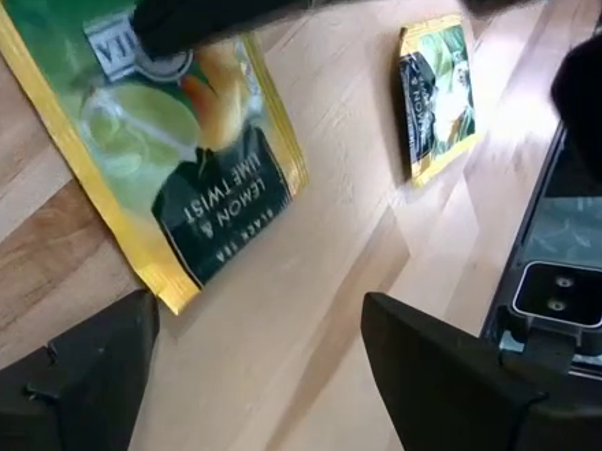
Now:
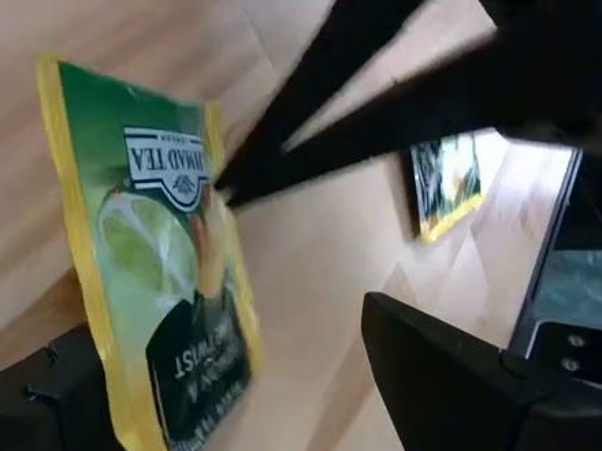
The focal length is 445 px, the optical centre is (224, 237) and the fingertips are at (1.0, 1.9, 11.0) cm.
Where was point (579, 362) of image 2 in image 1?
[565, 303]
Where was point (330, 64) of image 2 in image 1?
out of view
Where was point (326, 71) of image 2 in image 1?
out of view
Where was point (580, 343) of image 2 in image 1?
[567, 284]
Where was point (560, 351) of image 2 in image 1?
[547, 293]
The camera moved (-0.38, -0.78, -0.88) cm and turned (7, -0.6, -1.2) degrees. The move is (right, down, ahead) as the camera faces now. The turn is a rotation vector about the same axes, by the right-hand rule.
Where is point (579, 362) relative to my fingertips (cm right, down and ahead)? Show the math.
Match in image 1: (565, 303)
Lens distortion: small
With the camera's turn undone = (565, 303) rotated by (-7, 0.6, 1.2) degrees = (580, 368)
Shift in y = 368 - 362 = 6 px, too small to triangulate
Depth ≈ 25.7 cm
Right of the camera ≈ 20.8 cm
Down from the camera ≈ 7.4 cm
From the fingertips = (right, down, depth) - fingertips = (20.8, 7.4, 25.7) - (1.0, 1.9, 11.0) = (19.8, 5.5, 14.7) cm
Between the fingers? no
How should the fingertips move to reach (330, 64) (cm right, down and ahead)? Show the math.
Match in image 1: out of view, so can't triangulate
Depth ≈ 9.8 cm
Right of the camera = (x - centre x) · depth / focal length = (330 - 224) · 9.8 / 445 = 2.3 cm
Down from the camera = (y - centre y) · depth / focal length = (64 - 237) · 9.8 / 445 = -3.8 cm
From the fingertips = (right, down, depth) - fingertips = (2.3, -3.8, 9.8) - (1.0, 1.9, 11.0) = (1.3, -5.7, -1.2) cm
Between the fingers? no
